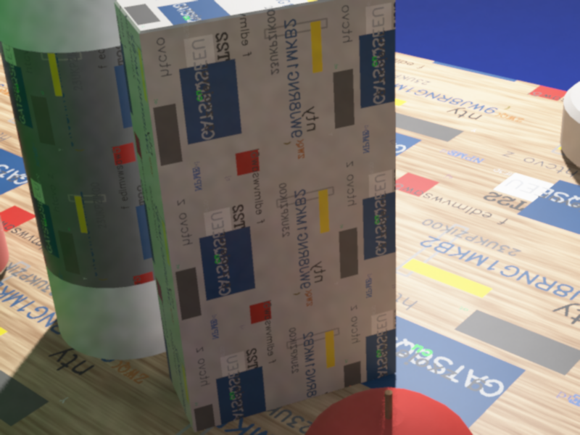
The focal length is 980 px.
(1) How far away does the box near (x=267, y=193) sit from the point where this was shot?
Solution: The depth is 36.8 cm.
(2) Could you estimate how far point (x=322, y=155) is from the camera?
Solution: Depth: 36.9 cm.
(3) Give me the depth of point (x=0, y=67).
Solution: Roughly 80.3 cm.
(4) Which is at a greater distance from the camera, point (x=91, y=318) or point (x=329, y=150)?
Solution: Point (x=91, y=318) is farther.
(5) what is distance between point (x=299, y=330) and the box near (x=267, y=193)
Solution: About 6.7 cm.
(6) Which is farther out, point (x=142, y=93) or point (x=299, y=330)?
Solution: Point (x=299, y=330) is deeper.
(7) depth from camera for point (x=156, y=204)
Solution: About 36.6 cm from the camera.
